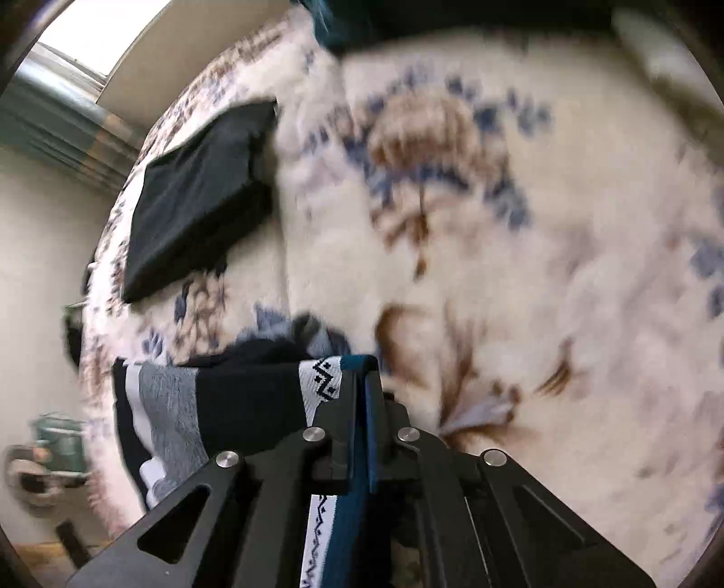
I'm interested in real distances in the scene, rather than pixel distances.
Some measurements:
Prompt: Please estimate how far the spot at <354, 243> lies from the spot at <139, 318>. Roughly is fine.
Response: ~0.39 m

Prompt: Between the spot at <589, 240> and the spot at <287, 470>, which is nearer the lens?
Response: The spot at <287, 470>

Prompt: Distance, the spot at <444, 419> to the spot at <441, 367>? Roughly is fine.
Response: ~0.03 m

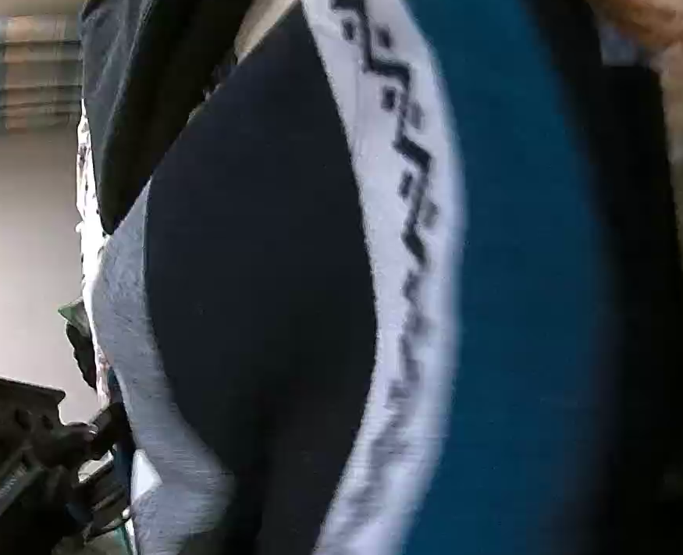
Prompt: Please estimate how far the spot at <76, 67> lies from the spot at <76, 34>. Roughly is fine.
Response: ~0.15 m

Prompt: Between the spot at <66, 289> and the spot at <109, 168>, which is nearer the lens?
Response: The spot at <109, 168>

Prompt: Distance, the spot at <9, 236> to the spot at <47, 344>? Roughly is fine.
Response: ~0.54 m

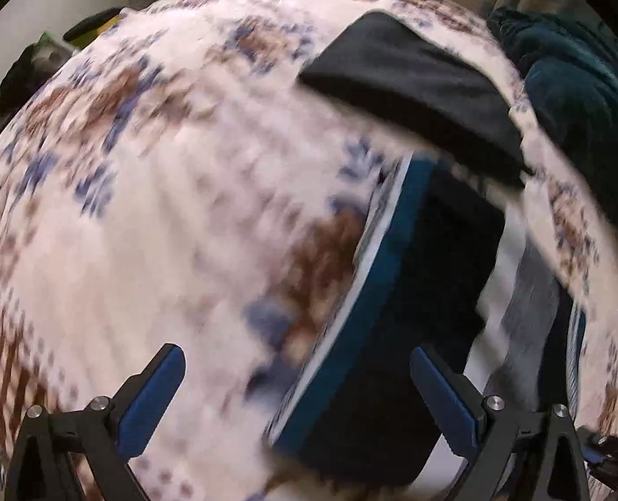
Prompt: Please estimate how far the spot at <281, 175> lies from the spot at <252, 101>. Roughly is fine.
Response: ~0.10 m

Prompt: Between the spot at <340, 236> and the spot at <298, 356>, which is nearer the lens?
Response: The spot at <298, 356>

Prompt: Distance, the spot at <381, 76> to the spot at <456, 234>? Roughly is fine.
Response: ~0.19 m

